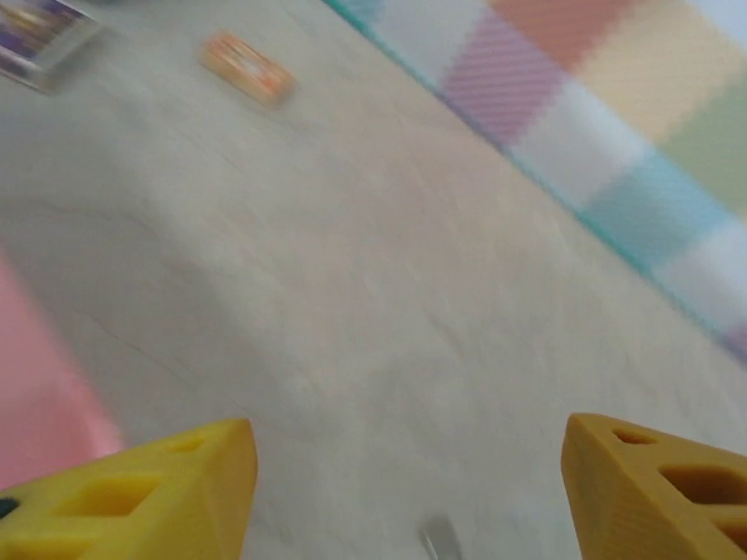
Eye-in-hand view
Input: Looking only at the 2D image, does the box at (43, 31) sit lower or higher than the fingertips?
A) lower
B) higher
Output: B) higher
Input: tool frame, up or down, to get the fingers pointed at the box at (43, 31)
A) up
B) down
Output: A) up
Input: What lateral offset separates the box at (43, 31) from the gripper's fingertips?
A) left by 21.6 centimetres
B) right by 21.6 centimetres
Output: A) left by 21.6 centimetres
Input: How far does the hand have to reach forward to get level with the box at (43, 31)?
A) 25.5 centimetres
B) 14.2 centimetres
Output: A) 25.5 centimetres
